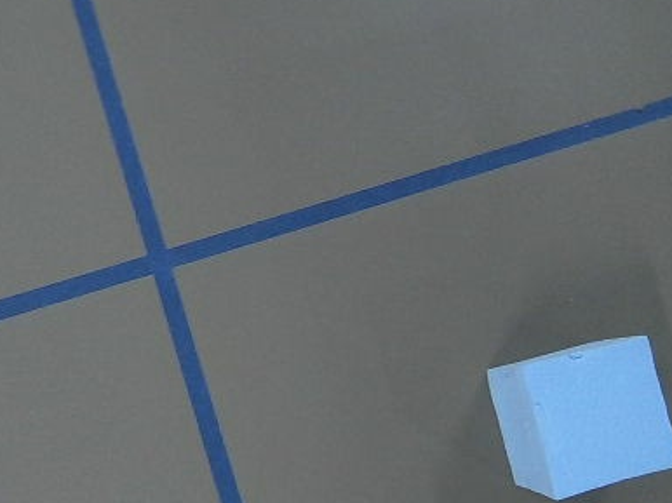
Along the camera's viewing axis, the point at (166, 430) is 37 centimetres out.
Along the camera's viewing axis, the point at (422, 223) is 40 centimetres out.
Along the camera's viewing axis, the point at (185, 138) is 40 centimetres out.
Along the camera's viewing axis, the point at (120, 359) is 38 centimetres out.
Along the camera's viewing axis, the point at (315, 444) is 38 centimetres out.
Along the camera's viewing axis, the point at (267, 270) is 39 centimetres out.
